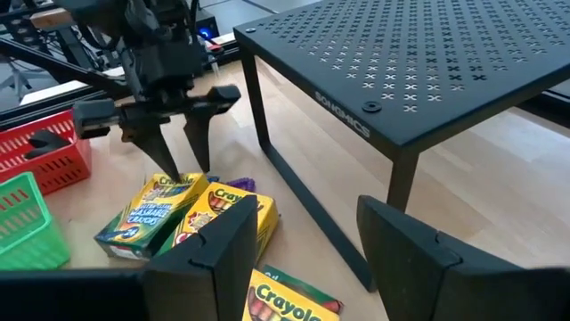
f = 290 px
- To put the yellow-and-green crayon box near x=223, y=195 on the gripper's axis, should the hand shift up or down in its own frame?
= down
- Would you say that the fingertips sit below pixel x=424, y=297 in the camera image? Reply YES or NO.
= NO
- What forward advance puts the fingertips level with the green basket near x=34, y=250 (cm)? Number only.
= 11.5
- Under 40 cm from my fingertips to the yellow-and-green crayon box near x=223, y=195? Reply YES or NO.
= YES
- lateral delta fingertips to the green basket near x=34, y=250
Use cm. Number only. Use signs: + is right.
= -23.3
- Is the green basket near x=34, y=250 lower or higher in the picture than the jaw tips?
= lower
